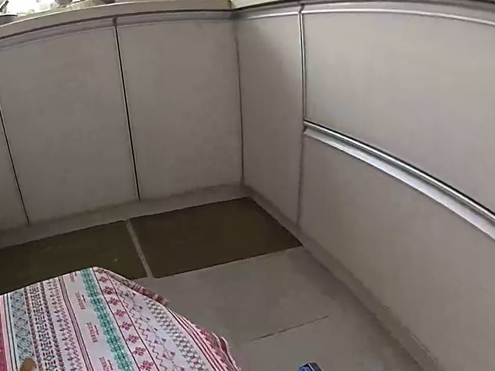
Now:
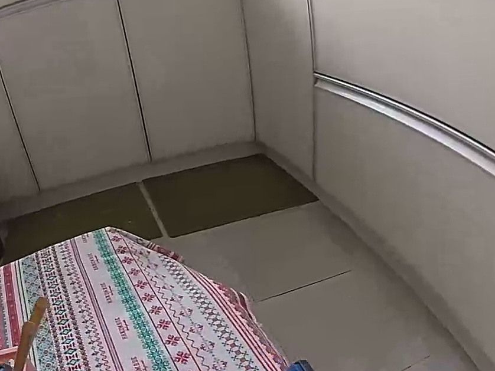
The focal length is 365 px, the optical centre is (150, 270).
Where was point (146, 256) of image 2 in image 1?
[131, 298]
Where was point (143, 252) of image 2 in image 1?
[128, 294]
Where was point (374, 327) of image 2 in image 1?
out of view
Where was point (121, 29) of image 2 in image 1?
[119, 68]
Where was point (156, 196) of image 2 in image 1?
[142, 235]
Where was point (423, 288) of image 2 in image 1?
[401, 333]
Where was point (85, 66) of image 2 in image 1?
[81, 103]
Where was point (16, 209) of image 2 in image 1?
[4, 239]
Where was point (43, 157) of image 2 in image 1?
[34, 190]
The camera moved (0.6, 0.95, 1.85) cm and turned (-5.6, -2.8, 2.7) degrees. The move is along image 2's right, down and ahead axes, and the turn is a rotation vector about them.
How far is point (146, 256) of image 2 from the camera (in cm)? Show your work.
In image 1: (131, 298)
Lens distortion: small
Corrected for the turn = (131, 298) rotated by (5.6, 2.8, -2.7) degrees = (149, 263)
Shift in y = 263 - 256 = 7 px, too small to triangulate
Estimated depth ≈ 55.0 cm
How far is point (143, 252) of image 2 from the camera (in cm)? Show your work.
In image 1: (128, 294)
Lens distortion: small
Corrected for the turn = (128, 294) rotated by (5.6, 2.8, -2.7) degrees = (146, 259)
Shift in y = 259 - 252 = 7 px, too small to triangulate
Estimated depth ≈ 55.6 cm
